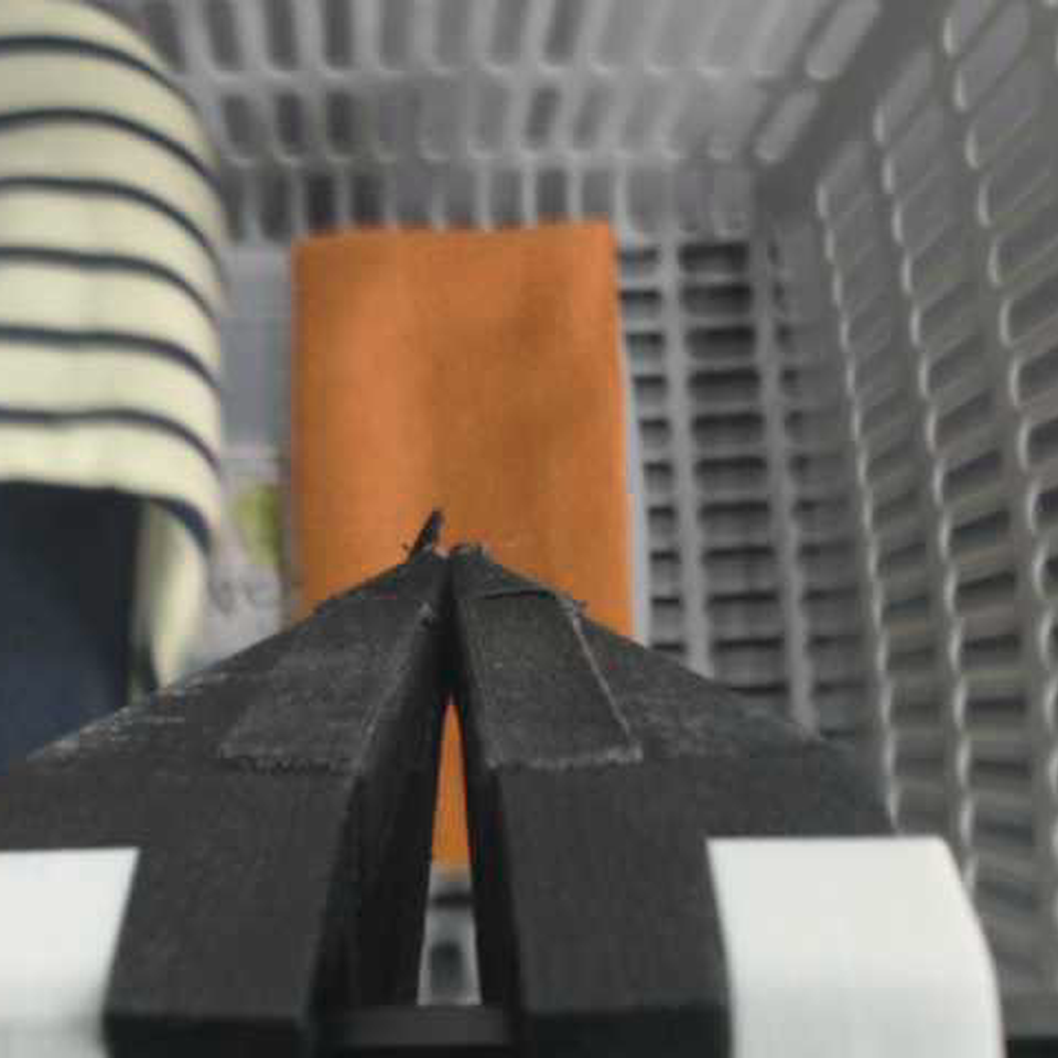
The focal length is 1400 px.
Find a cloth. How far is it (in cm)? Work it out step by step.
Location: (457, 375)
Opposite edges: (291, 437), (624, 427)
Size in pixels = √((624 - 291)² + (437 - 427)²) = 333 px
Physical size ≈ 8.0 cm
Distance = focal length · physical size / size in pixels = 1400 · 8.0 / 333 = 33.6 cm
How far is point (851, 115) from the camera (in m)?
0.395
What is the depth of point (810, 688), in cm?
40.9
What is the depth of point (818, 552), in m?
0.413
